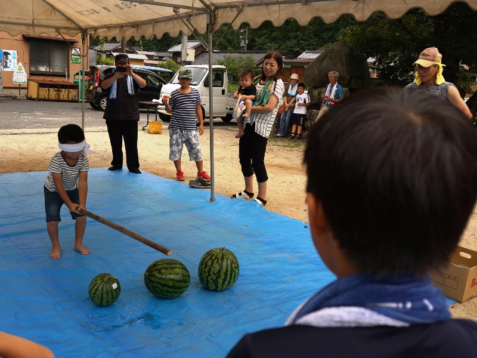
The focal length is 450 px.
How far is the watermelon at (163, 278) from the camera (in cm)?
309.4
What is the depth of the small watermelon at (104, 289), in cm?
297.3
